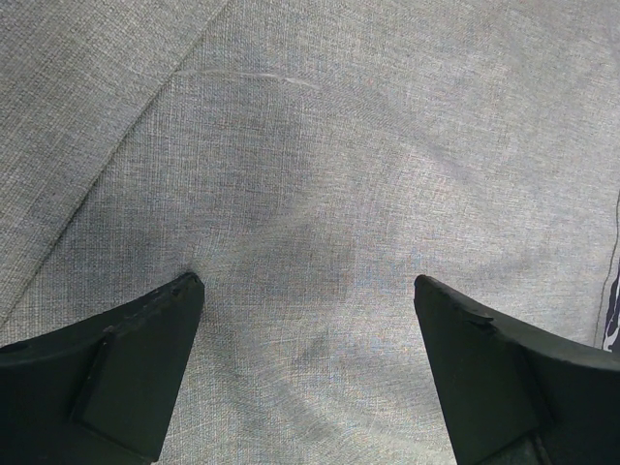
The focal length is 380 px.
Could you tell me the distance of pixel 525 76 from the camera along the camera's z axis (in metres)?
0.230

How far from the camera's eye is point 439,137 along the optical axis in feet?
0.668

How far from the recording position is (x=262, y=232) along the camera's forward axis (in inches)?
6.45

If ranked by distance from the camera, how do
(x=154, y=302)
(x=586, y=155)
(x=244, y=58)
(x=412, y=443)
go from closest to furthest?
(x=154, y=302) → (x=244, y=58) → (x=412, y=443) → (x=586, y=155)

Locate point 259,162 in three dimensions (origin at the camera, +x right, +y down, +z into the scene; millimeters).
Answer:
(-22, -31, 160)

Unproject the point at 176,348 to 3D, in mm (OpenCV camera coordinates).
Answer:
(-44, 36, 122)

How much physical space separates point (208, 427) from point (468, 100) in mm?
213

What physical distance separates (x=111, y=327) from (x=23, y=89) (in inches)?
3.55

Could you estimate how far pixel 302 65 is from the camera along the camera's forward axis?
0.539ft

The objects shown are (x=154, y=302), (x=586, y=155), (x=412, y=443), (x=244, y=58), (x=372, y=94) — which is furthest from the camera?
(x=586, y=155)

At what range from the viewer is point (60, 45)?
12.5cm

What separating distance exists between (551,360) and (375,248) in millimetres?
127

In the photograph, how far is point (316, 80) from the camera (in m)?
0.168

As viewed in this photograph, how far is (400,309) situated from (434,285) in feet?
0.256

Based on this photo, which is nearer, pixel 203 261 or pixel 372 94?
pixel 203 261

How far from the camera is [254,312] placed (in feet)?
0.545

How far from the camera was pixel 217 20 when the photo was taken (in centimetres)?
14.7

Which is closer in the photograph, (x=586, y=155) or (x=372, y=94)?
(x=372, y=94)

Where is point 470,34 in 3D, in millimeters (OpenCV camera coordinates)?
(88, -111, 206)

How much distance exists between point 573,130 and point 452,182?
0.393 ft

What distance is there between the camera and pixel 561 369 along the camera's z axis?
0.064 metres

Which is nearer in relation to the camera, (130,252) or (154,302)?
(154,302)

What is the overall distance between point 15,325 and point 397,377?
6.93 inches
